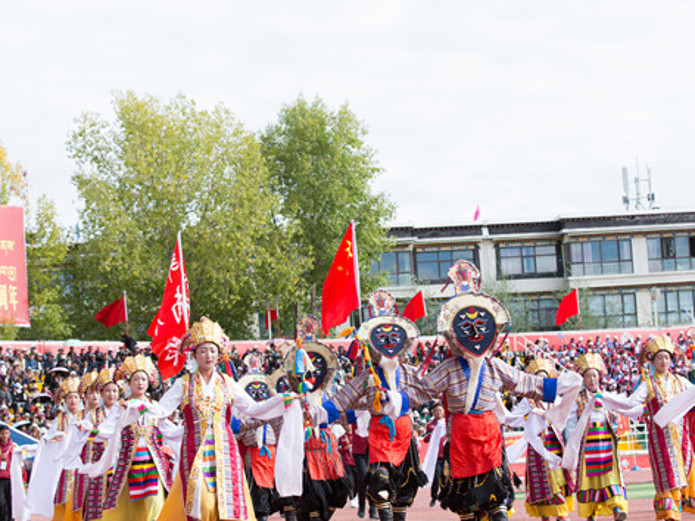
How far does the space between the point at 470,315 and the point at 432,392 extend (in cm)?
76

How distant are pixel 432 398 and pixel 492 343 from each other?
2.66ft

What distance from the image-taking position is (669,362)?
13391 mm

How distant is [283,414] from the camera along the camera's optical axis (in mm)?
11012

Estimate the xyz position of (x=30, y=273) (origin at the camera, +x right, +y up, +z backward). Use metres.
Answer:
(-12.64, -0.50, -49.23)

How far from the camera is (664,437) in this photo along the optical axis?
13.0 m

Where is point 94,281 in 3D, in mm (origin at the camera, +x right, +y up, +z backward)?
(-9449, -799, -46269)

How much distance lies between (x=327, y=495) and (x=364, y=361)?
2003 mm

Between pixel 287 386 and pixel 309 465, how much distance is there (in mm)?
1219

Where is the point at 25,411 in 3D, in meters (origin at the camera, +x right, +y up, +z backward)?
(-7.76, -3.64, -29.85)

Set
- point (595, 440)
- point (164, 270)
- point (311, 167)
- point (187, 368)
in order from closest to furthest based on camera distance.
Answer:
point (187, 368)
point (595, 440)
point (164, 270)
point (311, 167)

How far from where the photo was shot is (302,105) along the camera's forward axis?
54.1 meters

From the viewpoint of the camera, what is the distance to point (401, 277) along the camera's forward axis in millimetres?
61073

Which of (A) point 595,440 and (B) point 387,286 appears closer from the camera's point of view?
(A) point 595,440

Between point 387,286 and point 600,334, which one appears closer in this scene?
point 600,334

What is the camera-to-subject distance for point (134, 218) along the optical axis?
151 feet

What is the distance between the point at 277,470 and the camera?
11.2 m

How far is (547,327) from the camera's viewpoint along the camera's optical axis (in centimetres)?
6136

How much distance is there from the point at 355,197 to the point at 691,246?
18253mm

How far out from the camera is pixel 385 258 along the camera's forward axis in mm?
61242

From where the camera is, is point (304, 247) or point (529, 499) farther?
point (304, 247)

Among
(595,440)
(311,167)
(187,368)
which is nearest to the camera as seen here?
(187,368)

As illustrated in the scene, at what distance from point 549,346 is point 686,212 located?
67.0 feet
